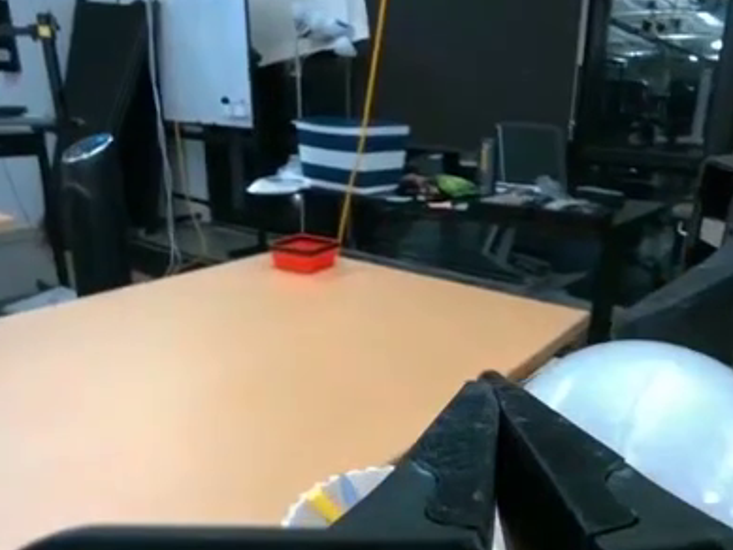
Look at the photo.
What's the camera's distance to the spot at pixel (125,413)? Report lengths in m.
0.700

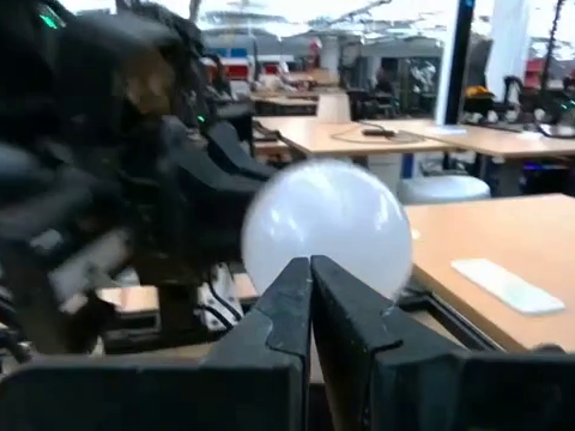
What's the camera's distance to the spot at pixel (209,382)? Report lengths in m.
0.033

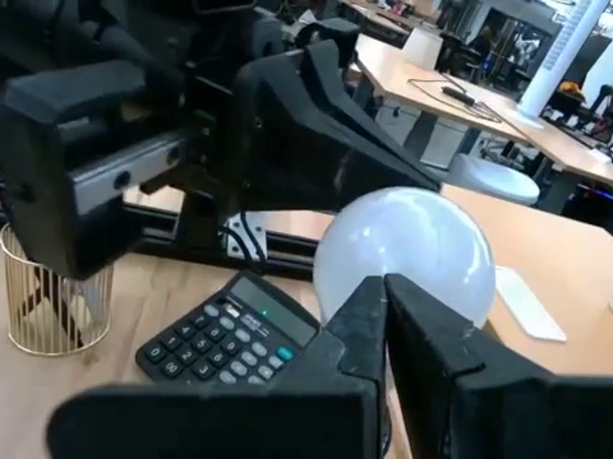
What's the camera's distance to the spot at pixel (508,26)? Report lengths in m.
4.031

